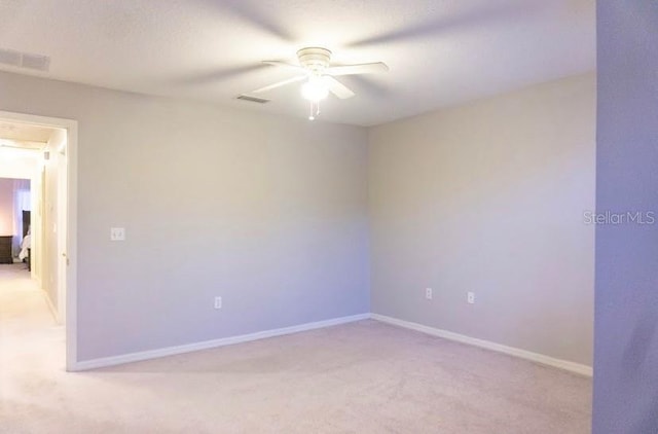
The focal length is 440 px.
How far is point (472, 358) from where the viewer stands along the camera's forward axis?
3885mm

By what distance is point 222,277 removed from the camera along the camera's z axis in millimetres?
4406

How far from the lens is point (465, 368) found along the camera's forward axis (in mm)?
3621

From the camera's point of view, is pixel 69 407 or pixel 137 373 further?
pixel 137 373

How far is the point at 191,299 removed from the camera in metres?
4.22

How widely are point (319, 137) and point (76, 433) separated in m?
3.64

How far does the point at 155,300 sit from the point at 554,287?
3.48 m

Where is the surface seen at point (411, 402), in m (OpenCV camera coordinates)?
(0.55, 1.24, 2.95)

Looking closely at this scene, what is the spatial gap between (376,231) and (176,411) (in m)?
3.24

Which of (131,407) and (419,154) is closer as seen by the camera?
(131,407)

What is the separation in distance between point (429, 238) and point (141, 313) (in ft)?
9.65

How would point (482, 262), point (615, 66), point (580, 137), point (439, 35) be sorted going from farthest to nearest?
point (482, 262), point (580, 137), point (439, 35), point (615, 66)

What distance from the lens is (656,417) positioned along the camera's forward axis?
1.22 metres

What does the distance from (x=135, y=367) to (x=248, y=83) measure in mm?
2543

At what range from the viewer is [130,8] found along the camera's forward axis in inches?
92.3

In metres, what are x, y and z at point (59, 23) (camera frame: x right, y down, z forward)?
(-1.54, -1.10, 2.52)

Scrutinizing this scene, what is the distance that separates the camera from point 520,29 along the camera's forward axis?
2.62 meters

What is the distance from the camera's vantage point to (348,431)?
2547mm

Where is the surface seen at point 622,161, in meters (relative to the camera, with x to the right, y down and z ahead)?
(0.87, -0.16, 1.30)

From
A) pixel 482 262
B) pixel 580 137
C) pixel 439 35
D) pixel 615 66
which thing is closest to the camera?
pixel 615 66

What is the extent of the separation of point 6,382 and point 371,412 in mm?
2714

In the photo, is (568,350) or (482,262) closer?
(568,350)

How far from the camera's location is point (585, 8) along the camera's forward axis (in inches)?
93.0
